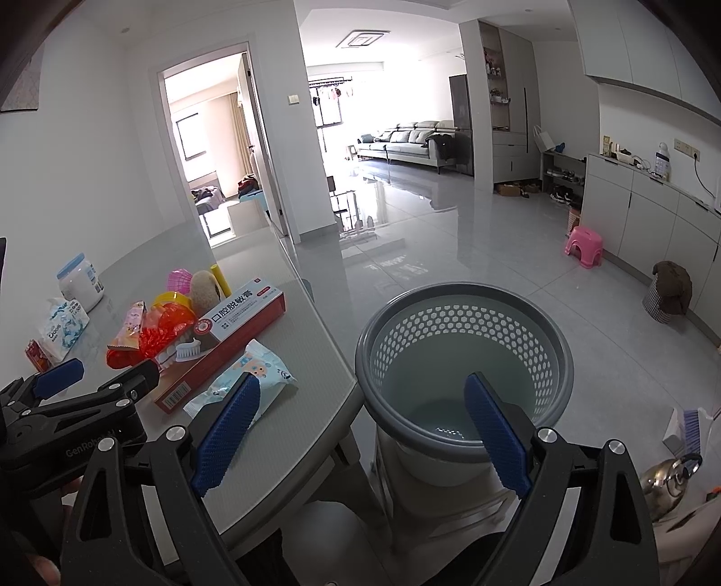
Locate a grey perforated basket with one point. (464,356)
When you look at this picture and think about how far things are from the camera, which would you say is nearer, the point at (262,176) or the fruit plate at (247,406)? fruit plate not visible
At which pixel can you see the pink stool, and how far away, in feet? (586,246), 5 feet
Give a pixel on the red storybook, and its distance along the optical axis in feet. red storybook not found
